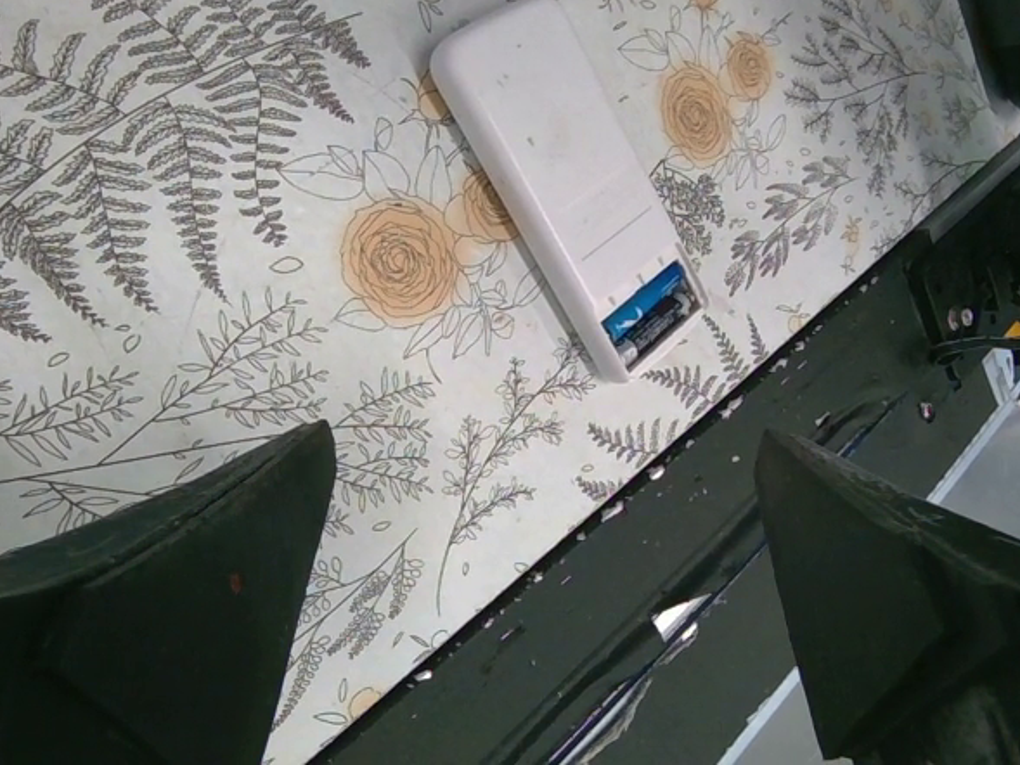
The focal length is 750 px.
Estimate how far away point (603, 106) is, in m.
0.261
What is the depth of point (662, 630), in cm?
29.1
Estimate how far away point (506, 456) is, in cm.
25.6
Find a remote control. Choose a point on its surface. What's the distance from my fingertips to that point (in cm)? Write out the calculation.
Where the fingertips would meet: at (546, 451), depth ≈ 14.9 cm
Remote control: at (561, 161), depth ≈ 24.9 cm
Forward = object depth - fingertip depth = 24.9 - 14.9 = 10.0 cm
Right of the fingertips ≈ 0.4 cm
Down from the fingertips ≈ -8.4 cm
Distance = √(forward² + right² + down²) = √(10.0² + 0.4² + (-8.4)²) = 13.1 cm
